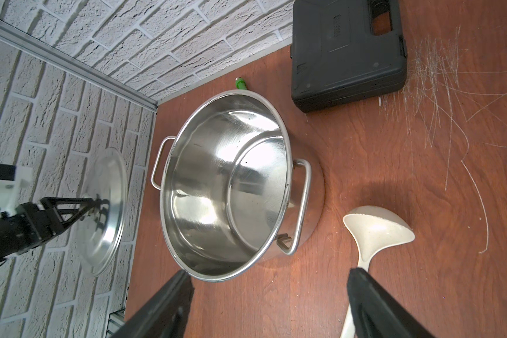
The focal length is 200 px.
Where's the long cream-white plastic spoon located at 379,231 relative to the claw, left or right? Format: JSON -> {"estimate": "right"}
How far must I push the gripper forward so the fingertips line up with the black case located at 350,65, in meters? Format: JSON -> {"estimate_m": 0.303}
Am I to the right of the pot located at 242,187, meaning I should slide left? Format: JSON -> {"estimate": true}
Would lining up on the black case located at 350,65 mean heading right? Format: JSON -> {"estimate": true}
